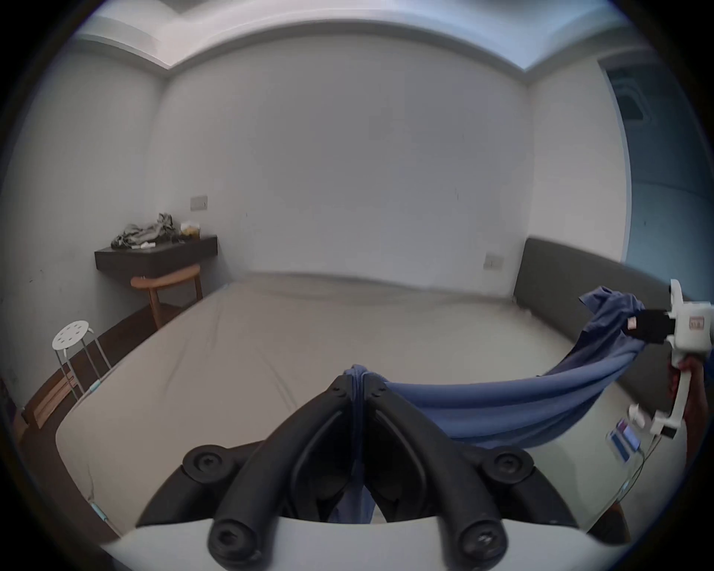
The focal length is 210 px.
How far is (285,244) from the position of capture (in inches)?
51.66

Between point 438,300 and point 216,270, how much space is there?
1.575 meters

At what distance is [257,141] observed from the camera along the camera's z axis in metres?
1.073

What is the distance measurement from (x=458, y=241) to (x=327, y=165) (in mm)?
981

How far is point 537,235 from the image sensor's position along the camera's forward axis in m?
1.161

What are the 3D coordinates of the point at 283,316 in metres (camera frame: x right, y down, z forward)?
(-0.311, 0.125, 0.850)

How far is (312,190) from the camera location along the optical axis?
3.944ft

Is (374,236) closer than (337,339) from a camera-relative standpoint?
No

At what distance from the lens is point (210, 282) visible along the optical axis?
140.3cm

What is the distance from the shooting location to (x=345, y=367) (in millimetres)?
598

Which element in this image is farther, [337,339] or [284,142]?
[284,142]

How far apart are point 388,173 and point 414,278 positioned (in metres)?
0.702

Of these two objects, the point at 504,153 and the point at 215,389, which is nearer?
the point at 215,389

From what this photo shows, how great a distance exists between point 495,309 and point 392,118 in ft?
4.502

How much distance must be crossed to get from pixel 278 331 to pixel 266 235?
80.8 cm

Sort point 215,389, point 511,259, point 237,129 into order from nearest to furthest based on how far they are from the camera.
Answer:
point 215,389 < point 237,129 < point 511,259

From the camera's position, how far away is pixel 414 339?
0.780 m

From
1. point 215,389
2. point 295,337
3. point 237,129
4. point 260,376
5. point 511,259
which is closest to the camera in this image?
point 215,389

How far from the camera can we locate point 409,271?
1371 millimetres

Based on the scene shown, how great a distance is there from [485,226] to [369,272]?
887 mm

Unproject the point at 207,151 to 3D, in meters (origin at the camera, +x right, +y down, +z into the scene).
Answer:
(-1.087, -0.981, 1.065)

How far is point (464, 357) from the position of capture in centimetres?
68.4

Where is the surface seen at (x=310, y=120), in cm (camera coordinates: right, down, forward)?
(-29.7, -104.3, 104.2)
